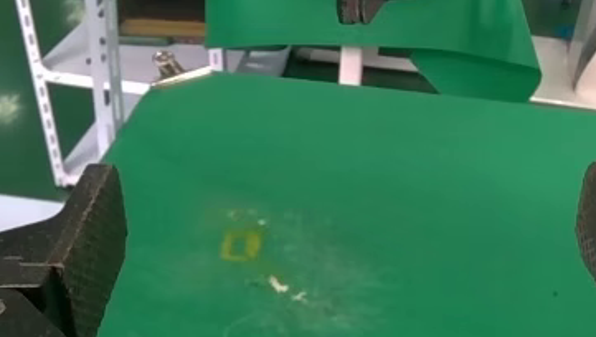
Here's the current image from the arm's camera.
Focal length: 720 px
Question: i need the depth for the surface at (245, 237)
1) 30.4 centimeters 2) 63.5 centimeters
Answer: 2

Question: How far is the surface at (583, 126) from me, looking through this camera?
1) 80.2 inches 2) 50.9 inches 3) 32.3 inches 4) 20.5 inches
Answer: 3

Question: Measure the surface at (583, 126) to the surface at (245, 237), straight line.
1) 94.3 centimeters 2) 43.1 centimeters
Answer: 2

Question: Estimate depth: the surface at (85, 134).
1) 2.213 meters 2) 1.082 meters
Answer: 1

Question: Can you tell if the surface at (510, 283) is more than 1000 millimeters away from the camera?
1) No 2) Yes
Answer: 1

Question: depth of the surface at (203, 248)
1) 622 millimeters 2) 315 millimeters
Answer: 1

